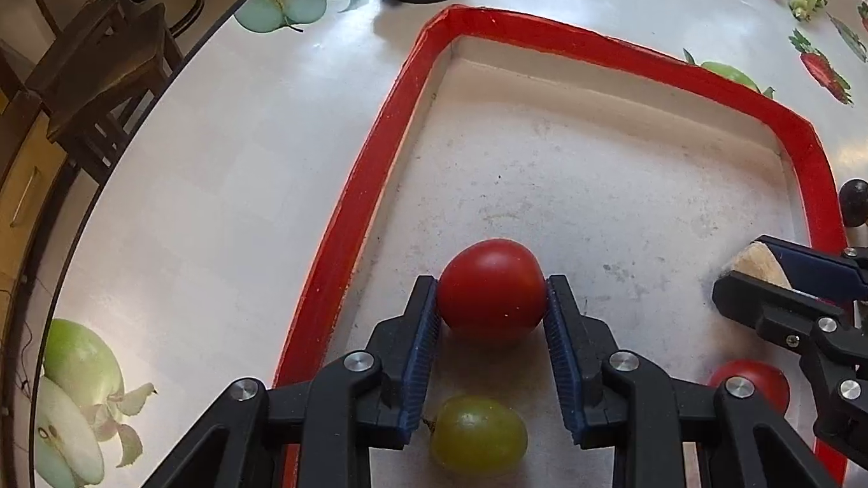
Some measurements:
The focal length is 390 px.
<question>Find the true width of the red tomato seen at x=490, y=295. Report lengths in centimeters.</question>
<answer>About 3.1 centimeters.</answer>
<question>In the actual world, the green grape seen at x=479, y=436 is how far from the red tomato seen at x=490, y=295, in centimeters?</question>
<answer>About 4.0 centimeters.</answer>
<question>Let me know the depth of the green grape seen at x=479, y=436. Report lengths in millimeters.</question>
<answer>About 89 millimeters.</answer>
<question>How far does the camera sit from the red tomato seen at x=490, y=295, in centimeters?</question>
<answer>About 10.6 centimeters.</answer>
